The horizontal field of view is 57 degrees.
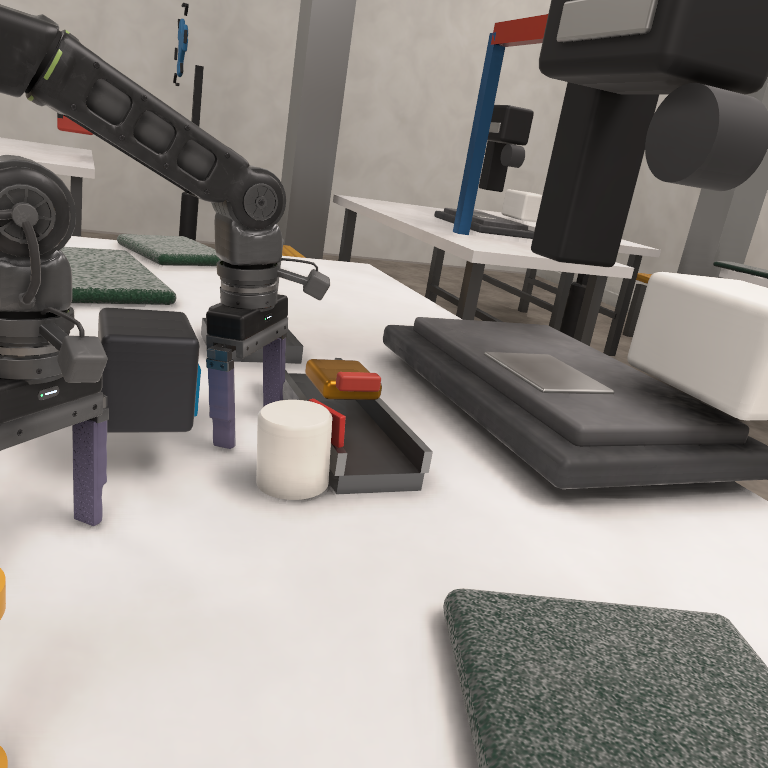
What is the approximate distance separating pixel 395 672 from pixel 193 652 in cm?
14.4

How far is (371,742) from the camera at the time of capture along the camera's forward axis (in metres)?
0.451

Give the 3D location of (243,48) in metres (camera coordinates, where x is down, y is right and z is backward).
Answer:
(-3.023, -1.266, -6.432)

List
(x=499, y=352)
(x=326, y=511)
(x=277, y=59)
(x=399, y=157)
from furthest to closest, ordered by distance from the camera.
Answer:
1. (x=399, y=157)
2. (x=277, y=59)
3. (x=499, y=352)
4. (x=326, y=511)

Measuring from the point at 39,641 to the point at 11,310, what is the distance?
0.227 m

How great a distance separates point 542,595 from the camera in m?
0.637

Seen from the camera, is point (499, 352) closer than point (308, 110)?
Yes

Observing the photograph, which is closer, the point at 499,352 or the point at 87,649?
the point at 87,649

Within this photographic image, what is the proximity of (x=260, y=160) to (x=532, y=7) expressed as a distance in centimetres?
321.8

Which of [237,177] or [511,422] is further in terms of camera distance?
[511,422]

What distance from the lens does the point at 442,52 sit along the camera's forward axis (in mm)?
7103

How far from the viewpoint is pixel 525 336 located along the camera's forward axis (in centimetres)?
121.9

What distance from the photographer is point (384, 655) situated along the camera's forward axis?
0.530 m

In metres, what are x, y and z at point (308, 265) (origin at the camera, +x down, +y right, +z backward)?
(-0.334, -0.213, -2.014)

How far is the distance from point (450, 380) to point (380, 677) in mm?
573

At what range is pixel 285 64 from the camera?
6.608 meters

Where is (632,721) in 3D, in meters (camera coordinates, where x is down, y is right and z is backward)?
(0.219, 0.161, -0.463)

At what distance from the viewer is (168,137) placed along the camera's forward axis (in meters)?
0.693

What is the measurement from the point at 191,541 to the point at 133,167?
21.406 ft

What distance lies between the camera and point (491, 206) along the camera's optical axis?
7904 mm

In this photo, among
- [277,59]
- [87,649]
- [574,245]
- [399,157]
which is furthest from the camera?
[399,157]

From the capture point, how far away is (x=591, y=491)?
34.08 inches

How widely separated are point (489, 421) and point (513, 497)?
0.140m
